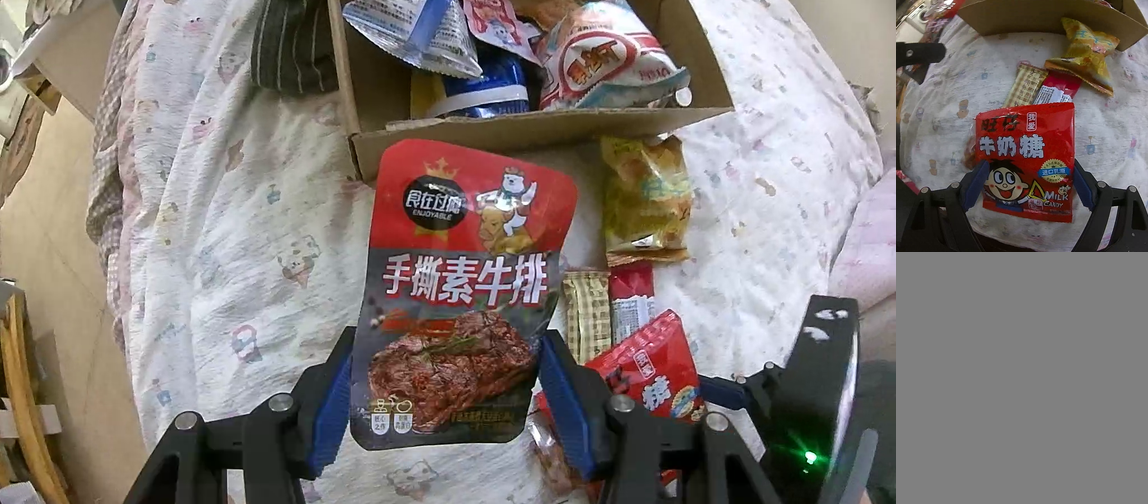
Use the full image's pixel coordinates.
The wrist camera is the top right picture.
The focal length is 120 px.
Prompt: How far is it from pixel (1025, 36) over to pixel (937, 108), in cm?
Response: 25.6 cm

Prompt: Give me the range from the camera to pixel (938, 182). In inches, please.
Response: 8.2 in

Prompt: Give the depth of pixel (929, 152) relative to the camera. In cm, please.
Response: 22.3 cm

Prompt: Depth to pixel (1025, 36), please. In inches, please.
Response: 7.9 in

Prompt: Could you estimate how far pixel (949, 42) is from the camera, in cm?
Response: 26.2 cm

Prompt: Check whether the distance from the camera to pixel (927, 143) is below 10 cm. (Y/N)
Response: N

